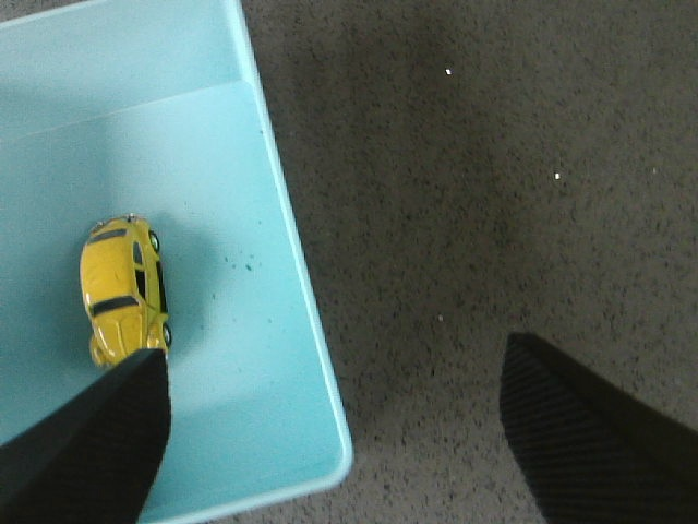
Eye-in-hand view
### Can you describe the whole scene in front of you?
On the left is a light blue, open container with a small yellow toy car inside it. The rest of the view is a dark brownish-grey surface covered in pale speckles, with nothing else resting on it. Two dark, blurred gripper fingers reach in from the bottom edge.

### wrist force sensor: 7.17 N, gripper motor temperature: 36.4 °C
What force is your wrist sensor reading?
My wrist force sensor reads 7.17 N.

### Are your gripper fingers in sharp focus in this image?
No, they look blurry.

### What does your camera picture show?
A yellow toy car sits in a light blue tray on a dark speckled surface, with two dark gripper fingers at the bottom of the view.

### Distance of the spot at pixel 455,112 from camera < 20 centimetres? Yes or no?
No.

